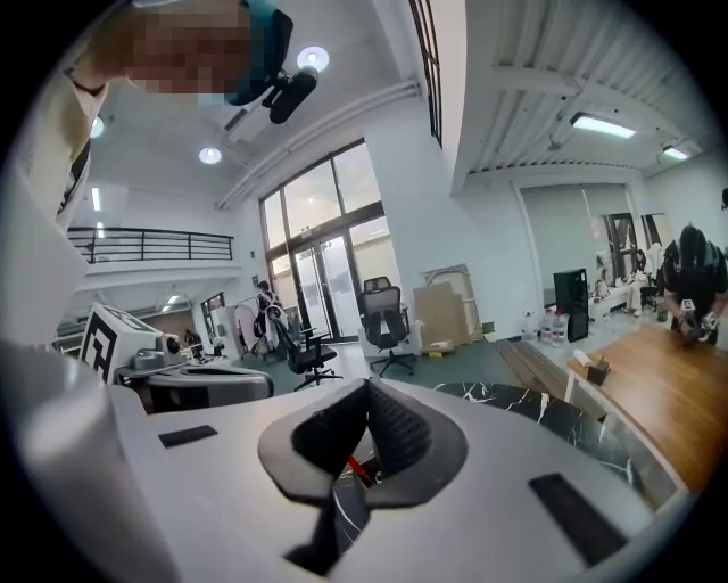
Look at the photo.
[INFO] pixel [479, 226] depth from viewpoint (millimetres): 2454
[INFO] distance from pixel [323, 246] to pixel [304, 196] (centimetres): 143.2
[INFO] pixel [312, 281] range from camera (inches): 152.3
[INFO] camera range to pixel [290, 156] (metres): 3.335
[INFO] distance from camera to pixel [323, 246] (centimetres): 369.6
